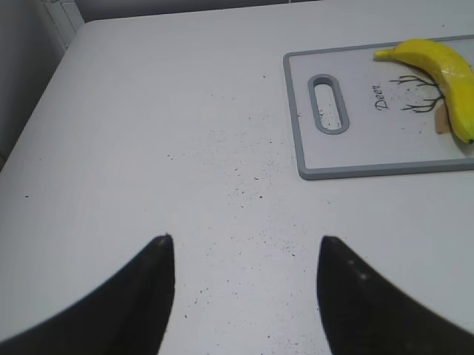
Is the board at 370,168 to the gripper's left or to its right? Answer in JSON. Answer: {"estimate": "right"}
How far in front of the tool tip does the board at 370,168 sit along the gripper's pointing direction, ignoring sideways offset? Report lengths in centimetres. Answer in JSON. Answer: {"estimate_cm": 26.8}
